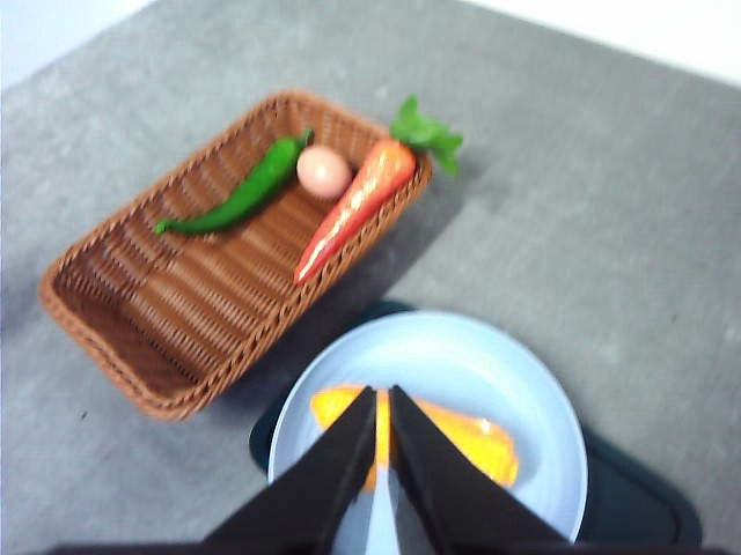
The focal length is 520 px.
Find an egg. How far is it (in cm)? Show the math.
Pixel: (325, 176)
Endpoints: (309, 192), (336, 152)
Span in the image = √((336 - 309)² + (192 - 152)²) = 48 px
Actual span ≈ 4.4 cm
Depth = focal length × actual span / span in the image = 520 × 4.4 / 48 = 47.7 cm
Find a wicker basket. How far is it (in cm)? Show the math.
Pixel: (174, 312)
Endpoints: (99, 363), (362, 120)
Span in the image = √((362 - 99)² + (363 - 120)²) = 358 px
Actual span ≈ 28.6 cm
Depth = focal length × actual span / span in the image = 520 × 28.6 / 358 = 41.5 cm
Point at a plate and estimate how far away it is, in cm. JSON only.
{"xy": [452, 361], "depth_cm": 38.7}
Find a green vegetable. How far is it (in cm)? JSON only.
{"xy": [271, 172], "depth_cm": 48.2}
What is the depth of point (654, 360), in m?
0.381
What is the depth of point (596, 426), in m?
0.359
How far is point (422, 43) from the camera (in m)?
0.637
